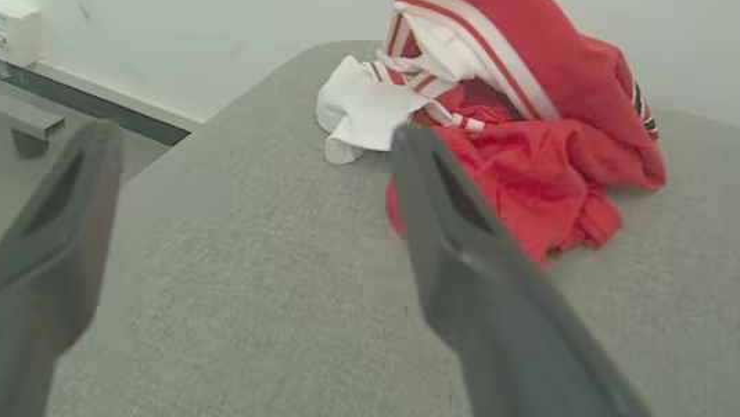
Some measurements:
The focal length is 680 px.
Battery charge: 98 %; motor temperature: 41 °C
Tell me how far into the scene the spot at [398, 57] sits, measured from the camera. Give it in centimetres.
40.1 cm

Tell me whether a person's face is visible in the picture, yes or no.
No, there is no face in view.

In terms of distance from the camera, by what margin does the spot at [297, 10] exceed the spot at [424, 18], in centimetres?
44.0 cm

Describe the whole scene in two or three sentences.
A crumpled pile of red and white fabric, some of it with striped trim, rests on a grey, textured surface. Two dark gripper fingers reach in from the bottom of the view. Behind the surface is a pale wall, with part of the floor visible on the left.

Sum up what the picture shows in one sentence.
Two dark gripper fingers are held above a grey surface with a heap of red and white cloth on it.

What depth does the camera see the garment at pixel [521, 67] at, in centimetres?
37.2 cm

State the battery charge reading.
98 %

